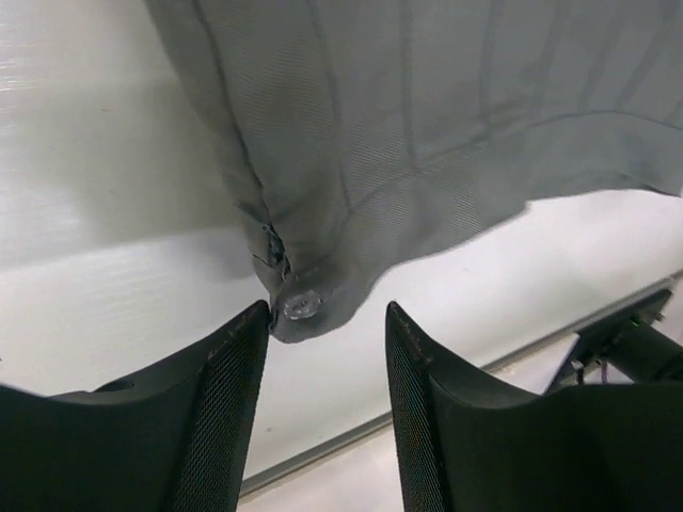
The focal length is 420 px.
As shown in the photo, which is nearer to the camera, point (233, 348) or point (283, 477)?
point (233, 348)

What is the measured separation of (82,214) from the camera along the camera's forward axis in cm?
13.6

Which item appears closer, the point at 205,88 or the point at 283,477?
the point at 205,88

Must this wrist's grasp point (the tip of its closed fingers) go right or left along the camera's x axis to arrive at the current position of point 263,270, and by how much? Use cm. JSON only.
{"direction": "left", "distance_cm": 2.7}

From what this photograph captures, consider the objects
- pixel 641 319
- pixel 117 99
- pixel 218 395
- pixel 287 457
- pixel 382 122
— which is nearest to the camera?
pixel 218 395

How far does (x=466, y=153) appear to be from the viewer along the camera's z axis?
184 mm

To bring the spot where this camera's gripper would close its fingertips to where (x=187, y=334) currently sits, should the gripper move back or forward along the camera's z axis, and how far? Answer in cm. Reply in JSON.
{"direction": "forward", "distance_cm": 3.5}

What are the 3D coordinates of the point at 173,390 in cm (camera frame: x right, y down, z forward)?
(-2.9, 2.2, 7.1)

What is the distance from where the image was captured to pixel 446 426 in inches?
2.38

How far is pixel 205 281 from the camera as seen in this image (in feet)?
0.571

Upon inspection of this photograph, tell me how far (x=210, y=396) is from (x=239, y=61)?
9.4cm

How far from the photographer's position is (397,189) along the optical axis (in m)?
0.173

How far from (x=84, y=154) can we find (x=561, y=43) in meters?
0.196

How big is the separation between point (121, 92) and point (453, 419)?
0.412 ft

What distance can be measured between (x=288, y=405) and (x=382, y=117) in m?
0.177

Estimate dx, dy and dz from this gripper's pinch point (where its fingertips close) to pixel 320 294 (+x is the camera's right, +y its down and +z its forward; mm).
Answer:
(-2, -3, 11)

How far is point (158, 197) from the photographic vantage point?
145mm

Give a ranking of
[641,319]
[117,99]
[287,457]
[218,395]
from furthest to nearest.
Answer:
[641,319] → [287,457] → [117,99] → [218,395]

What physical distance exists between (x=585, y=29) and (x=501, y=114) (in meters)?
0.055

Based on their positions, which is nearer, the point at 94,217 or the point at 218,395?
the point at 218,395

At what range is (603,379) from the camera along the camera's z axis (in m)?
0.538

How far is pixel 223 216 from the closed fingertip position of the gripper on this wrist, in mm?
53

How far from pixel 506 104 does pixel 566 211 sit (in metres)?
0.138

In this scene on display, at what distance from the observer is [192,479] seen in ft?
0.246

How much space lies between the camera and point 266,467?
280 millimetres

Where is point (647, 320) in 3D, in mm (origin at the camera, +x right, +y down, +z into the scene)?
(375, 74, 509)

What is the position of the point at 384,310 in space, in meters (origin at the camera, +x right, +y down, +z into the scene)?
(0.025, 0.030, 0.248)
